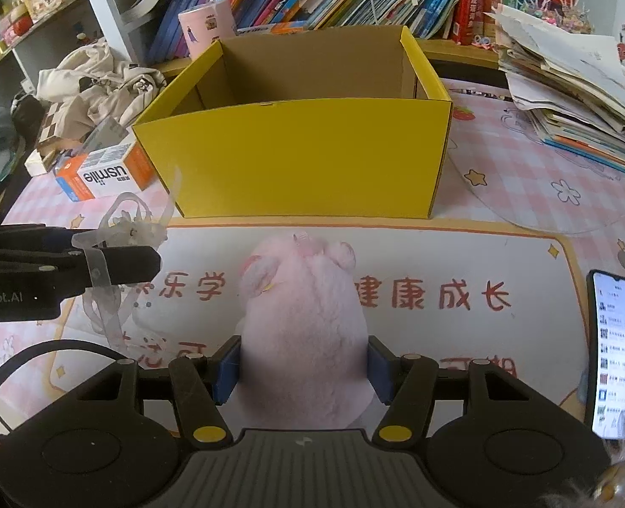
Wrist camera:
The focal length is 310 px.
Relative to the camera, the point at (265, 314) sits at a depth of four inches.
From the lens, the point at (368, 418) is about seven inches away.
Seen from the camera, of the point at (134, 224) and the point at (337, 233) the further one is the point at (337, 233).
